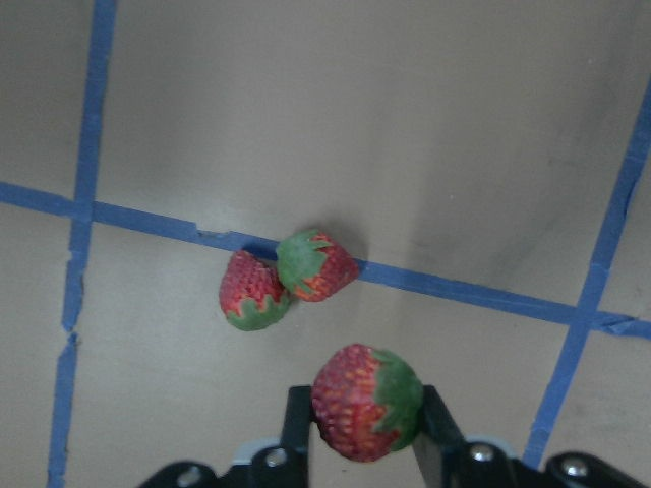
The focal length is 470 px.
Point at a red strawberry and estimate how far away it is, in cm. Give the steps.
Pixel: (367, 391)
Endpoints: (355, 459), (375, 350)
Apparent size = √((375 - 355)² + (459 - 350)²) = 111 px
Actual size ≈ 3.0 cm
Distance = focal length × actual size / apparent size = 470 × 3.0 / 111 = 12.7 cm
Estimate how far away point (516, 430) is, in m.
0.24
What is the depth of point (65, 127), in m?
0.21
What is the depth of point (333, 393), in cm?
13.3
